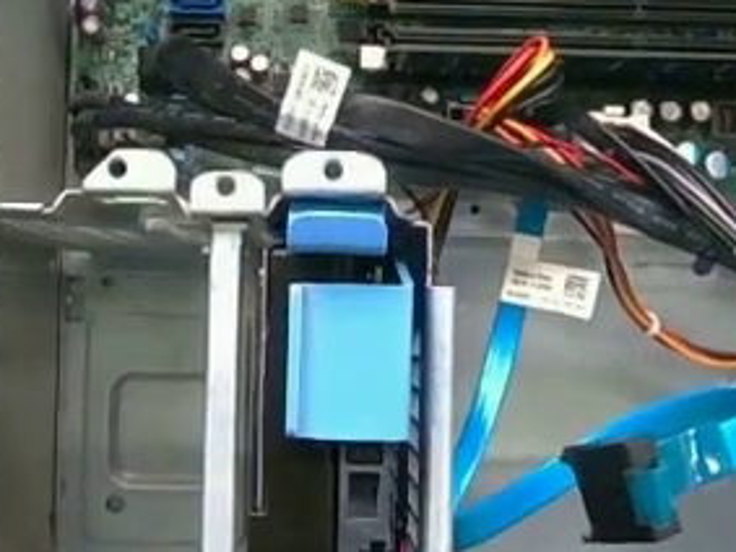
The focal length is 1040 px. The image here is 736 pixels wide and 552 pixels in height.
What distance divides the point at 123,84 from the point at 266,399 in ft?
0.544

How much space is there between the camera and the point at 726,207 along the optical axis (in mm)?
256

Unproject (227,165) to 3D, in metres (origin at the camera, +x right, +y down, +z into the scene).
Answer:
(-0.042, -0.033, 0.306)

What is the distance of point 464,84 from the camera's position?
1.015ft

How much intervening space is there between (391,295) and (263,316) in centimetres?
2.2

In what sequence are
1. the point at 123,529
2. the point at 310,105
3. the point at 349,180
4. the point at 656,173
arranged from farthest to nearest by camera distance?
the point at 123,529
the point at 656,173
the point at 310,105
the point at 349,180

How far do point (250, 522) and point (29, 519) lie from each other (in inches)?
5.06

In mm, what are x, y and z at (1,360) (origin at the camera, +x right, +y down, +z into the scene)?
(-92, 21, 255)

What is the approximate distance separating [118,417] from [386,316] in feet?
0.565

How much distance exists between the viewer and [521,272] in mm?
276

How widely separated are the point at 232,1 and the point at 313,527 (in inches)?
7.40

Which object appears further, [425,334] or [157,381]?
[157,381]

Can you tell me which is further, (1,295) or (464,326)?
(464,326)

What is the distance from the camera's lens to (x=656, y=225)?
264mm

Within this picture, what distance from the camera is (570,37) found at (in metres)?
0.309

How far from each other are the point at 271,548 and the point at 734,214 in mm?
145

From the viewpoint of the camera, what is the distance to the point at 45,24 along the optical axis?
0.276m

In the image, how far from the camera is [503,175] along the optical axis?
25.1 centimetres

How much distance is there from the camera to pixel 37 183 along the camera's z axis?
0.874ft

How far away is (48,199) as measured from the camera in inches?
11.16

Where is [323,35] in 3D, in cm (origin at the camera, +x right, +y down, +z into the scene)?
(-1.4, -7.3, 31.4)

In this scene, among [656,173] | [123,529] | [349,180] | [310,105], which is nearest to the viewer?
[349,180]
